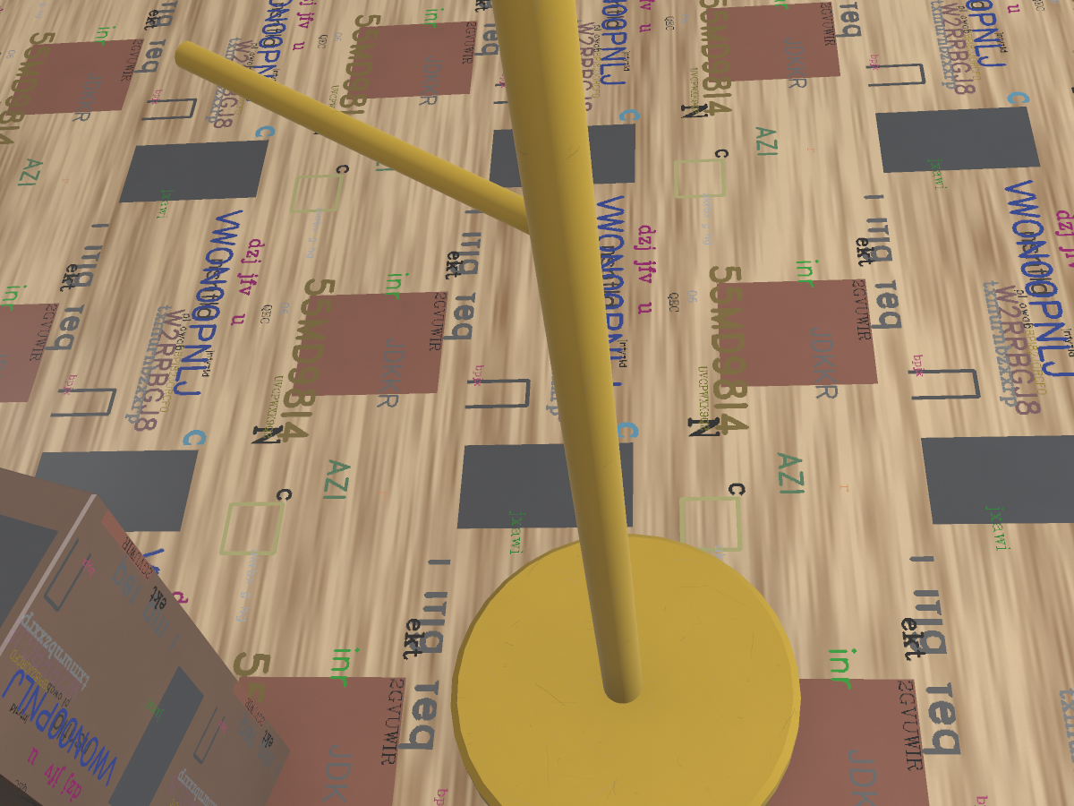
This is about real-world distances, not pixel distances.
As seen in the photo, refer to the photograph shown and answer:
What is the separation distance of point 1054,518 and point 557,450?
0.21 meters

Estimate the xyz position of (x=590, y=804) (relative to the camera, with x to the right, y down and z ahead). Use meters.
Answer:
(0.019, 0.147, 0.477)

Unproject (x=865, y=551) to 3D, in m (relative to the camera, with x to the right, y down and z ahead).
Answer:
(0.135, 0.061, 0.538)

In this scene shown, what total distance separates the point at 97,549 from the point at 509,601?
20.6cm

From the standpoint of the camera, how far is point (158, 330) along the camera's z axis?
2.117 feet

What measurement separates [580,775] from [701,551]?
105 mm

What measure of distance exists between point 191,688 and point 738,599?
0.21 meters

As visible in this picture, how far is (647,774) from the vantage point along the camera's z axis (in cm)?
48.1

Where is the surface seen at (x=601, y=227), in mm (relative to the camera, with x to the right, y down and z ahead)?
(32, -88, 653)

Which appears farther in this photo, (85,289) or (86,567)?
(85,289)

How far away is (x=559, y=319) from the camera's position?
303mm

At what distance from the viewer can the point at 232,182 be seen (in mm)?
699

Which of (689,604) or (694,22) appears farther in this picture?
(694,22)

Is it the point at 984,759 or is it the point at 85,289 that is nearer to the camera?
the point at 984,759

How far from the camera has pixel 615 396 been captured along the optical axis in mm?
595

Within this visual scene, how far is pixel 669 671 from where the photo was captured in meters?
0.50

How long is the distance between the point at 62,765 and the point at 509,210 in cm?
20.4

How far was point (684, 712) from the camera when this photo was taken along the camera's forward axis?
0.49m

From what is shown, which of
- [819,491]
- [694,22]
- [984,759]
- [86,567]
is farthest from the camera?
[694,22]

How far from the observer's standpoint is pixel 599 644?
0.46m

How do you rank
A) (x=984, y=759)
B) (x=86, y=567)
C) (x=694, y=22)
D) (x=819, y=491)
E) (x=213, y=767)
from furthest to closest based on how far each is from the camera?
(x=694, y=22) → (x=819, y=491) → (x=984, y=759) → (x=213, y=767) → (x=86, y=567)

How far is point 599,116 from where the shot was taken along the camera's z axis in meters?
0.70

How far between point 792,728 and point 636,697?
0.06 meters
